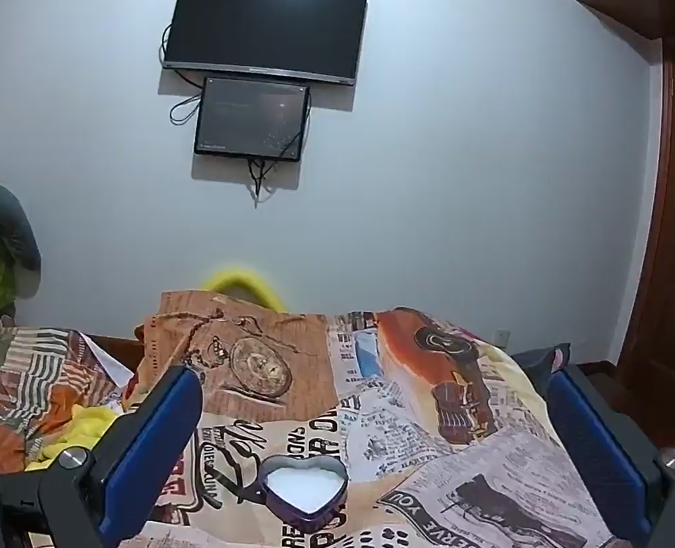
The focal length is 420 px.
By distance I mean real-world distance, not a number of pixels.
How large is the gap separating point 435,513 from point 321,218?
1.312 meters

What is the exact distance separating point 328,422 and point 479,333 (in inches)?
56.64

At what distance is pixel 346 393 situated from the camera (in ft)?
2.565

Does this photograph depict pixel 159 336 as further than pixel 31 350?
No

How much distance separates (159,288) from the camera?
155.4cm

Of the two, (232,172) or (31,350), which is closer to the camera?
(31,350)

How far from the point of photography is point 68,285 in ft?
4.853

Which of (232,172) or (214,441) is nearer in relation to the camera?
(214,441)

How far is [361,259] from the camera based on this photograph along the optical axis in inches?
65.34

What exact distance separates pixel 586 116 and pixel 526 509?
1926 mm

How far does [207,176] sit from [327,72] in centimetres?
59.1

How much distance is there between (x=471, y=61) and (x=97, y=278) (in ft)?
5.911

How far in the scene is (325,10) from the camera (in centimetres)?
132.5

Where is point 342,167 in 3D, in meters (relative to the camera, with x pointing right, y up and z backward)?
(0.018, 0.408, -1.557)

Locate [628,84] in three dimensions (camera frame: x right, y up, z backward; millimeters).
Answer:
(1552, 1016, -1656)

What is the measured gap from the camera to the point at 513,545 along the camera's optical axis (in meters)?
0.318

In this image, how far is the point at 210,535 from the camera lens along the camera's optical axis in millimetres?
344

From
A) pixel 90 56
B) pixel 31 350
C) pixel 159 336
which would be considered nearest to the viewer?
pixel 159 336

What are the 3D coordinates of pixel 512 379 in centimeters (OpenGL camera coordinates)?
(37.0, -23.0, -81.2)

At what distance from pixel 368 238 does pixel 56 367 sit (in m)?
1.213

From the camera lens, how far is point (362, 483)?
45.7 cm

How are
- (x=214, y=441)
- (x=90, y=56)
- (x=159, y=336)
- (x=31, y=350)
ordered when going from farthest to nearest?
(x=90, y=56)
(x=31, y=350)
(x=159, y=336)
(x=214, y=441)

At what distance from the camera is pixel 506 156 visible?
1.648m
